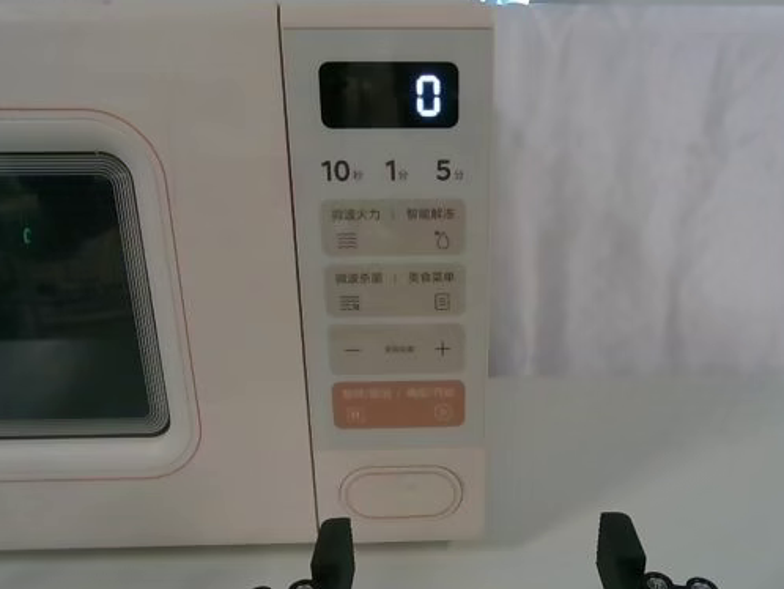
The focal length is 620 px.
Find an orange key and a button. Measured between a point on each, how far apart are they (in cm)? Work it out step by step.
Orange key: at (402, 407), depth ≈ 27.8 cm
Button: at (402, 492), depth ≈ 29.2 cm
Difference across the image ≈ 4.2 cm
Depth difference = 29.2 - 27.8 = 1.4 cm
Distance = sqrt(difference across the image^2 + depth difference^2) = sqrt(4.2^2 + 1.4^2) = 4.4 cm
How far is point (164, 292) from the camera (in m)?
0.26
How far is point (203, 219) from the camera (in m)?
0.25
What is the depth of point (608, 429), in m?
0.44
